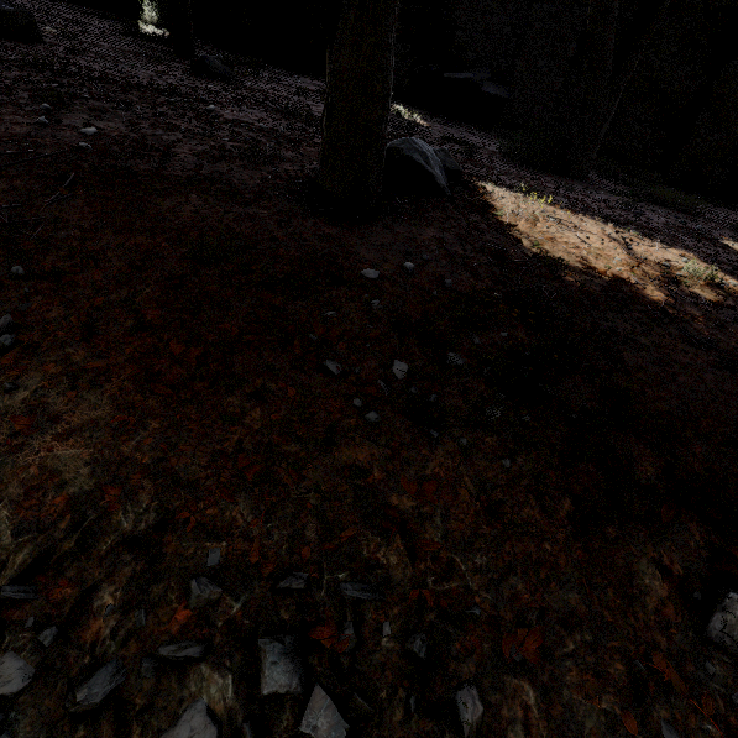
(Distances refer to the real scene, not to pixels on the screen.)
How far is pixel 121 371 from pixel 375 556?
4.92ft

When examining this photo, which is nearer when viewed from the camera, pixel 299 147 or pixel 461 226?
pixel 461 226

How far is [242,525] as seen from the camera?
1.62m

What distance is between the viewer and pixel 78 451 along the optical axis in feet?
5.56

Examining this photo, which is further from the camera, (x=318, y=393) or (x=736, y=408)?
(x=736, y=408)

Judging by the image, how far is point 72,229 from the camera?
8.17 ft

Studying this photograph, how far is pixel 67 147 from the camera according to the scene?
3.25 meters

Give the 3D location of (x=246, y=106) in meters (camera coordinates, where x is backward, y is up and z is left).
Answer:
(-6.05, 4.04, 1.89)

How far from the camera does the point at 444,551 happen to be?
1677 millimetres

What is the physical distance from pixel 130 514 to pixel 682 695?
2.20 meters

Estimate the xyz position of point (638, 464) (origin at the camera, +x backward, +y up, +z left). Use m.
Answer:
(-2.08, -0.50, -1.40)

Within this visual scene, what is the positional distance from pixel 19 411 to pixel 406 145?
4.22 metres

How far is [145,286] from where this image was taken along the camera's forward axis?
2323 mm

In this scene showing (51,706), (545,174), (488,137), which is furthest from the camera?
(488,137)

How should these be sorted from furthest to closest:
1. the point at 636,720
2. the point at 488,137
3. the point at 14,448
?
the point at 488,137 → the point at 14,448 → the point at 636,720

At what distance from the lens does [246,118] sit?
5.53m

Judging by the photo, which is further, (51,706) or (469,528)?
(469,528)

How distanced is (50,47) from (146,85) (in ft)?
7.55

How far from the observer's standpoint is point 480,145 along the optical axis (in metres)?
8.38

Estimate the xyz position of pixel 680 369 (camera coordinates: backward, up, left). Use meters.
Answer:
(-2.70, 0.00, -2.11)

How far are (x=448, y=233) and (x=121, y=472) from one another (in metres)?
3.15

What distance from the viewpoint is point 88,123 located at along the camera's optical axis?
373cm

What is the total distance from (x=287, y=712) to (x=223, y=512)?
71 cm
